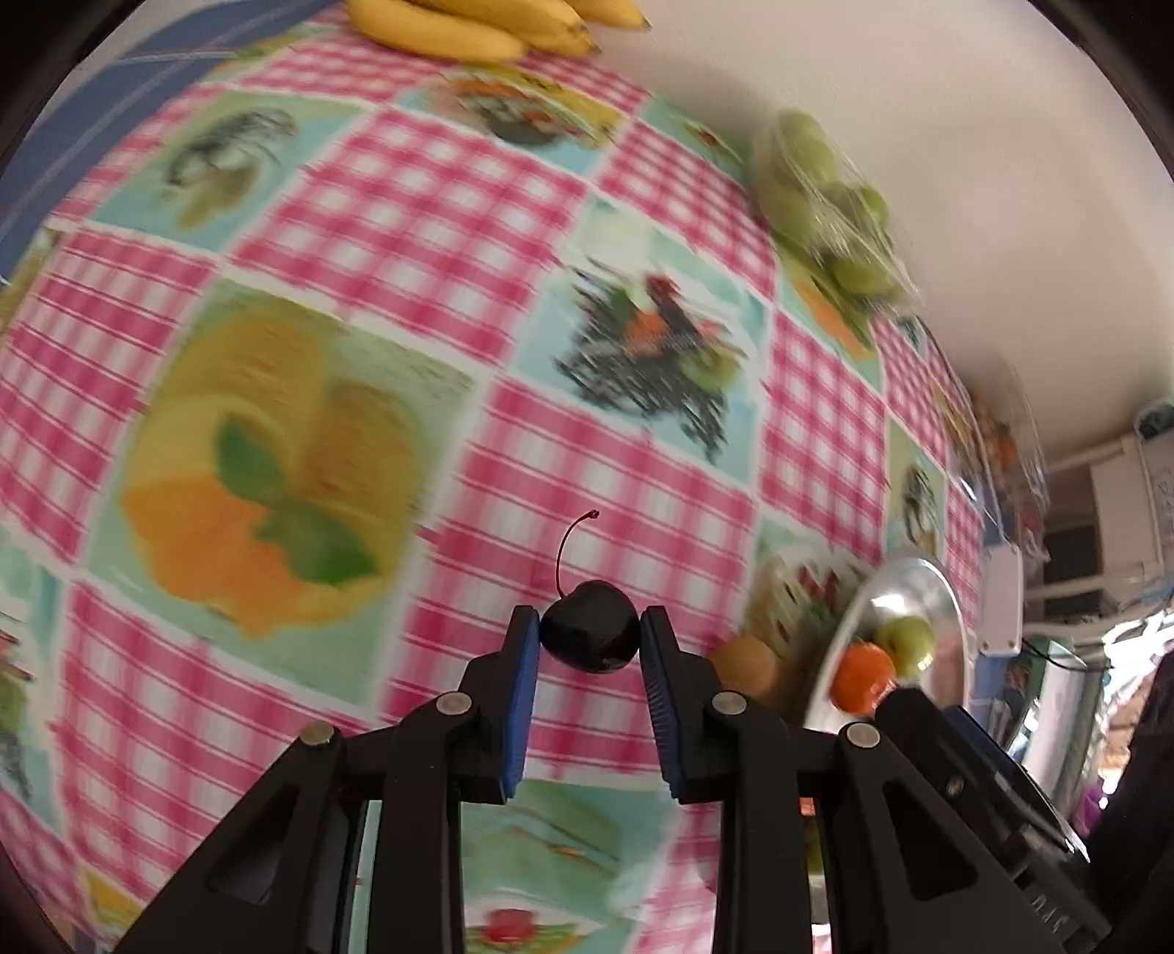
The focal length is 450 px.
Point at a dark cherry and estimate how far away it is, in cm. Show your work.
Position in the image: (589, 635)
Opposite edges: (560, 597), (627, 664)
Size in pixels = sqrt((627 - 560)^2 + (664 - 597)^2) = 95 px
Real size: about 2.7 cm
Distance from the camera = focal length * real size / size in pixels = 450 * 2.7 / 95 = 12.8 cm
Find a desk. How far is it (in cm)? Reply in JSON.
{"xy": [412, 184], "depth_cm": 15.1}
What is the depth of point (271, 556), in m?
0.11
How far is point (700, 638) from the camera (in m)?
0.17
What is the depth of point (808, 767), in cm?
6.5
